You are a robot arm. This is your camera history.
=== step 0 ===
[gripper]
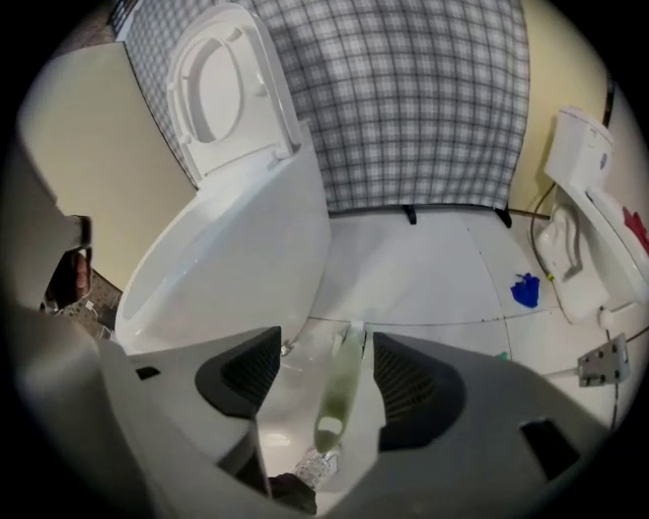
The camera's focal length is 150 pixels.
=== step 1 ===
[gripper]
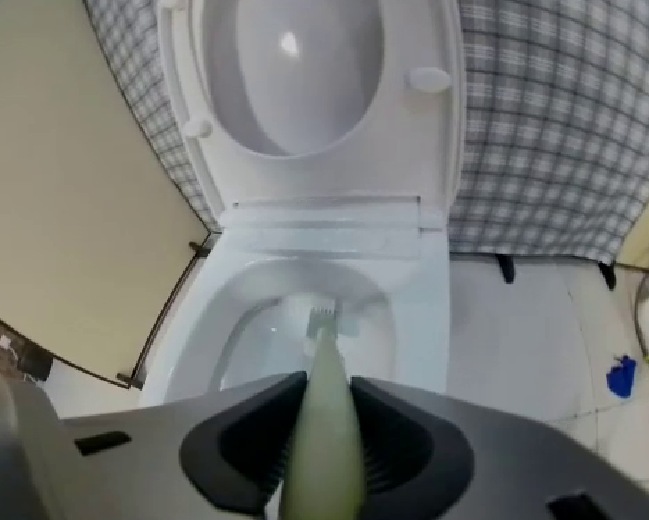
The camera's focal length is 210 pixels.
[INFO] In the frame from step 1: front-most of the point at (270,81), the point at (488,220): point at (270,81)
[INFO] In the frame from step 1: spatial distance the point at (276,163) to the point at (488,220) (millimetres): 633
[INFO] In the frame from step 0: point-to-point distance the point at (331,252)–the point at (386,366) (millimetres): 588
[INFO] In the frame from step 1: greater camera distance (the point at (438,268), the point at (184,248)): point at (184,248)
